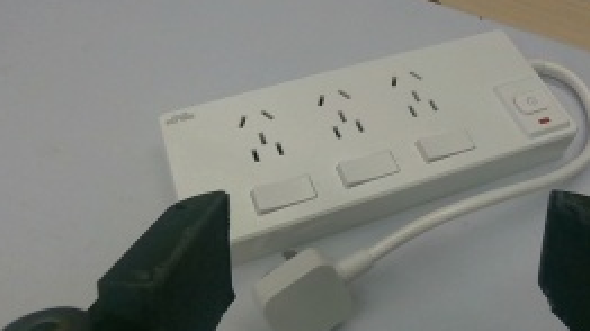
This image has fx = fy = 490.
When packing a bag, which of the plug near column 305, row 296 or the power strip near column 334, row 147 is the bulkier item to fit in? The power strip.
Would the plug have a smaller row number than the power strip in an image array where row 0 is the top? No.
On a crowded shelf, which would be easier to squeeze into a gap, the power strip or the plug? The plug.
